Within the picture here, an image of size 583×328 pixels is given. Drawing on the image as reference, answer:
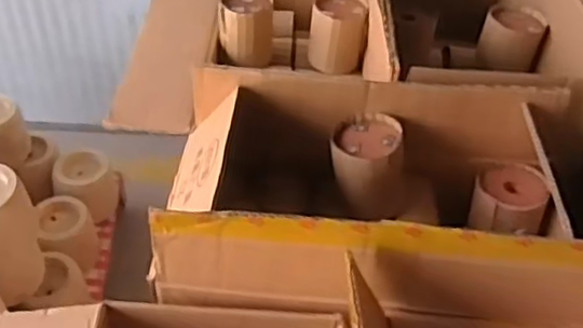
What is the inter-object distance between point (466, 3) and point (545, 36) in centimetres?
25.3

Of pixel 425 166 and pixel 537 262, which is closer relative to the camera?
pixel 537 262

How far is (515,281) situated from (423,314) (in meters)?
0.103

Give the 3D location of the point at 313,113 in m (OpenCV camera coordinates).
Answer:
(0.026, -0.063, 0.860)

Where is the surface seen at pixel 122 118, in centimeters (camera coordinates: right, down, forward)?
(-24.3, -6.6, 97.3)

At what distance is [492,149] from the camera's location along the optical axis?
0.877 metres

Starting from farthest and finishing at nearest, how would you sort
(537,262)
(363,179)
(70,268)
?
(70,268)
(363,179)
(537,262)

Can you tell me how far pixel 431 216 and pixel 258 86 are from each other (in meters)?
0.276

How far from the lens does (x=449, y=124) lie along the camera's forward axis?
0.857 m

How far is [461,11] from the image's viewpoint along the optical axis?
4.195ft

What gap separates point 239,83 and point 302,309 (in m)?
0.280

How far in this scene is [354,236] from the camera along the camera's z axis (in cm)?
68.0

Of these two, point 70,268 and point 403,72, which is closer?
point 403,72

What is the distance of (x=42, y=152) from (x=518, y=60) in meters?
1.021

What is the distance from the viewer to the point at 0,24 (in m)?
1.691

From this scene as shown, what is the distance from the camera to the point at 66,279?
1270mm

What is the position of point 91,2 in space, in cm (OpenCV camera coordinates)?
(-49.4, -39.7, 164.3)

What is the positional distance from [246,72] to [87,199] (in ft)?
2.513

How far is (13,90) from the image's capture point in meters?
1.805

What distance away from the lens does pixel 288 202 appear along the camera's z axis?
965mm

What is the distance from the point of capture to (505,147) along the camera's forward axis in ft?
2.882

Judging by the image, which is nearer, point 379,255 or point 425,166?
point 379,255

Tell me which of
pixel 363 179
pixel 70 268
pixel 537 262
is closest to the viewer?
pixel 537 262
